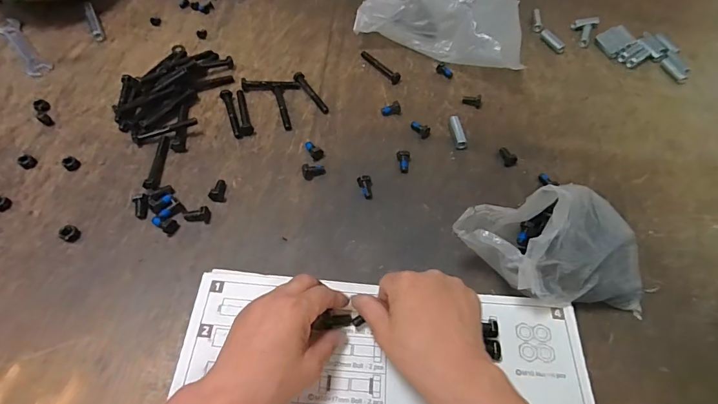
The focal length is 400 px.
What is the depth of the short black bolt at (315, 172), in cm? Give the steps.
Endpoints: (301, 172), (326, 172)
Real span ≈ 3.0 cm
Apparent span = 326 - 301 = 25 px
Depth = focal length · real span / apparent span = 400 · 3.0 / 25 = 48.0 cm
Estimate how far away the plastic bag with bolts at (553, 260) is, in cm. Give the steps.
Endpoints: (452, 226), (638, 259)
Real span ≈ 18.1 cm
Apparent span = √((638 - 452)² + (259 - 226)²) = 189 px
Depth = focal length · real span / apparent span = 400 · 18.1 / 189 = 38.3 cm
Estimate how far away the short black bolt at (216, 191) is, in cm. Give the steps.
Endpoints: (219, 179), (219, 202)
Real span ≈ 2.7 cm
Apparent span = 202 - 179 = 23 px
Depth = focal length · real span / apparent span = 400 · 2.7 / 23 = 47.0 cm
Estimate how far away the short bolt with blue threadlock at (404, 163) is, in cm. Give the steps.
Endpoints: (402, 150), (405, 173)
Real span ≈ 3.0 cm
Apparent span = √((405 - 402)² + (173 - 150)²) = 23 px
Depth = focal length · real span / apparent span = 400 · 3.0 / 23 = 52.2 cm
